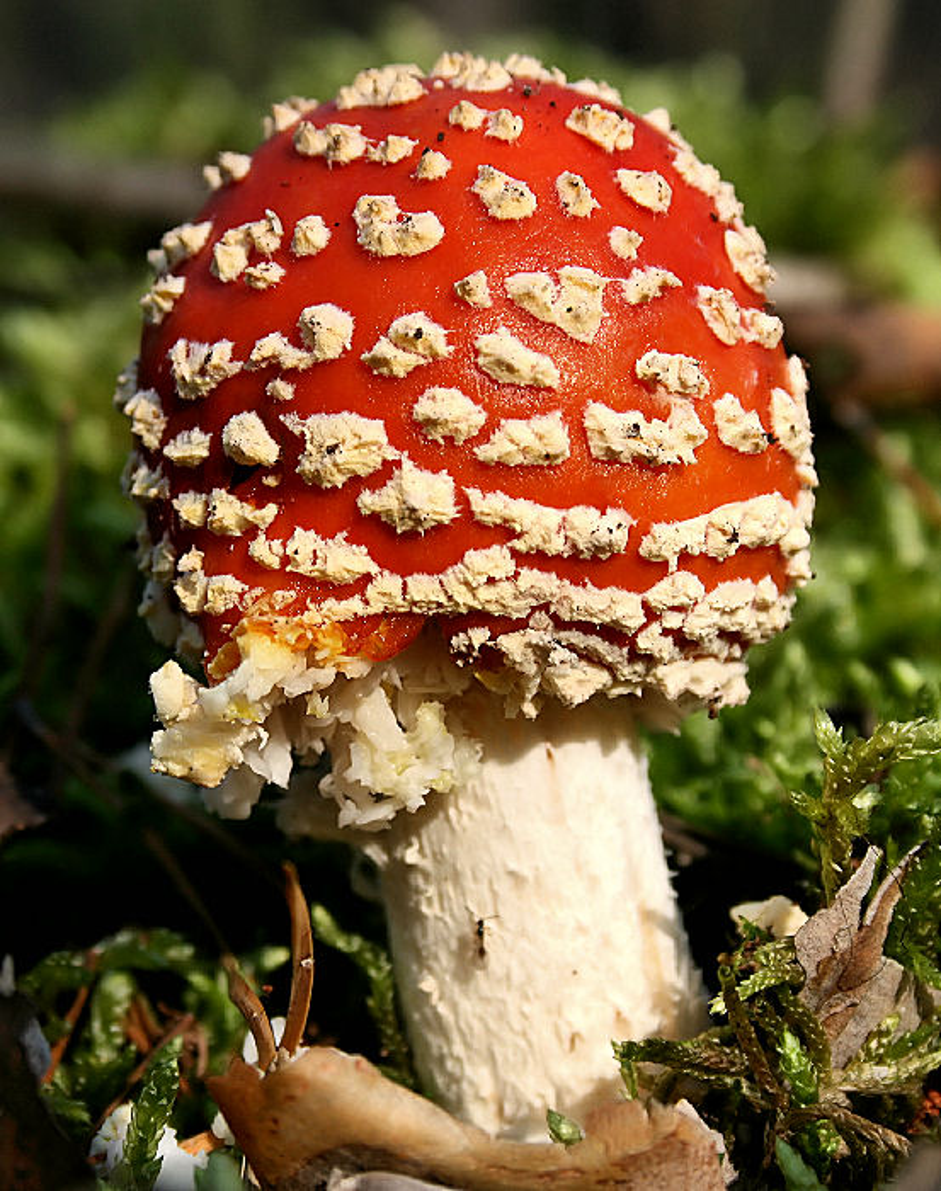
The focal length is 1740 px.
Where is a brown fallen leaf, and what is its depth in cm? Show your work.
Position in the image: (434, 1144)
Edge pixels: (215, 1098), (720, 1169)
Span in the image = sqrt((720 - 215)**2 + (1169 - 1098)**2) = 510 px
Physical span ~ 4.7 cm
Depth = focal length * physical span / span in the image = 1740 * 4.7 / 510 = 16.0 cm
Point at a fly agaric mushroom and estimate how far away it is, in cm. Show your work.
Position in the image: (475, 531)
Edge pixels: (441, 63), (518, 1135)
Span in the image = sqrt((518 - 441)**2 + (1135 - 63)**2) = 1075 px
Physical span ~ 10.2 cm
Depth = focal length * physical span / span in the image = 1740 * 10.2 / 1075 = 16.5 cm
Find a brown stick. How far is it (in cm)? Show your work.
Position in the image: (300, 962)
Edge pixels: (291, 1054), (296, 870)
Span in the image = sqrt((296 - 291)**2 + (1054 - 870)**2) = 184 px
Physical span ~ 1.8 cm
Depth = focal length * physical span / span in the image = 1740 * 1.8 / 184 = 17.0 cm
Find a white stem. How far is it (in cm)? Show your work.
Position in the image: (536, 921)
Edge pixels: (516, 1135), (557, 706)
Span in the image = sqrt((557 - 516)**2 + (1135 - 706)**2) = 431 px
Physical span ~ 4.5 cm
Depth = focal length * physical span / span in the image = 1740 * 4.5 / 431 = 18.2 cm
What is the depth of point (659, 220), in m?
0.166
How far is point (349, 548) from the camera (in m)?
0.159
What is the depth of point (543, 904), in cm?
18.2
